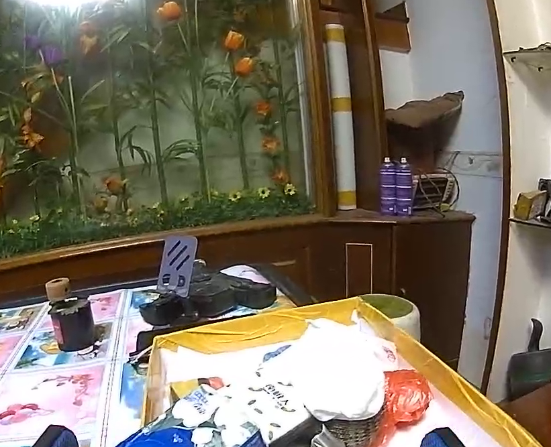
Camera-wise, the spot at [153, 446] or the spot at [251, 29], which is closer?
The spot at [153, 446]
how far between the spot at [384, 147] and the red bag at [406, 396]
Roughly 1453 millimeters
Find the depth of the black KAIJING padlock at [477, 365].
Black KAIJING padlock not visible
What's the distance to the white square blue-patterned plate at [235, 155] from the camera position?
No white square blue-patterned plate in view
